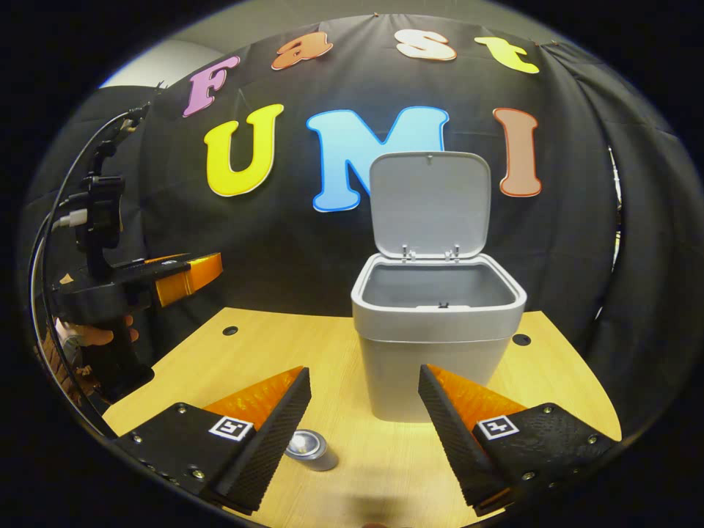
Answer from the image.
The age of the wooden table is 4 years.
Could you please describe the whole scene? A light wooden table stands in front of a black cloth backdrop decorated with colourful letters spelling "Fast UMI". On the table are a grey bin with its lid open and a small silvery cylindrical object, with the black and orange gripper fingers in the foreground. At the left, a hand holds another black and orange gripper device.
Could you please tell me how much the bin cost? I'm sorry, but the photo can't tell me the bin's price.
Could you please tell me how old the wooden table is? 4 years
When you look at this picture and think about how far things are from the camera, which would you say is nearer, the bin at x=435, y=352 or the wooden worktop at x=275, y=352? the bin
